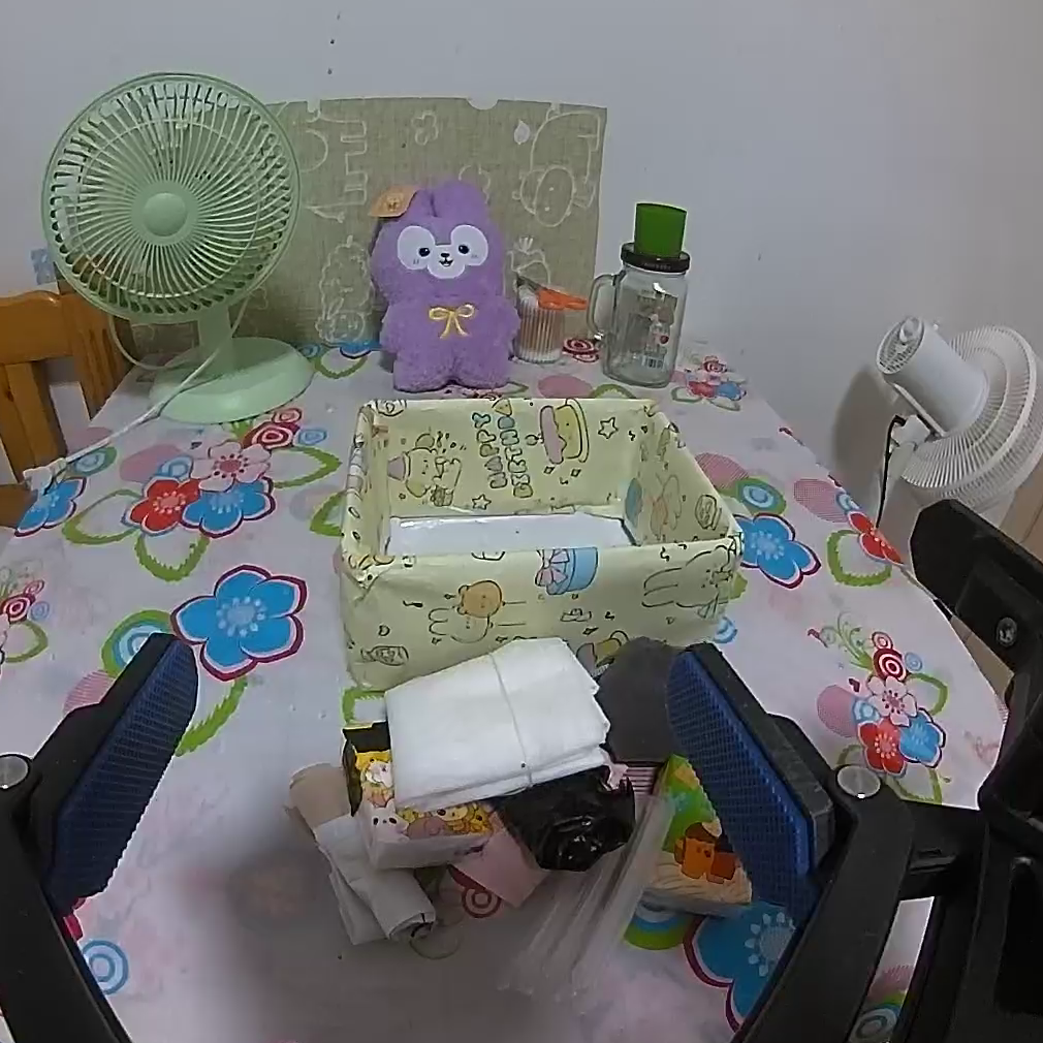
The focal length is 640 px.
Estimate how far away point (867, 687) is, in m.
0.30
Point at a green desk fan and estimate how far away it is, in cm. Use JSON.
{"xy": [171, 193], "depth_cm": 41.9}
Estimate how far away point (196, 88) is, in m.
0.39
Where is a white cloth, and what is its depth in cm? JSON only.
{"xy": [493, 725], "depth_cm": 24.1}
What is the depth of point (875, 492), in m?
0.74
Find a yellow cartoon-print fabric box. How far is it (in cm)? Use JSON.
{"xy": [510, 454], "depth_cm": 41.2}
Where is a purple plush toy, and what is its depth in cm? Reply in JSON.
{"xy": [435, 263], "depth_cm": 59.5}
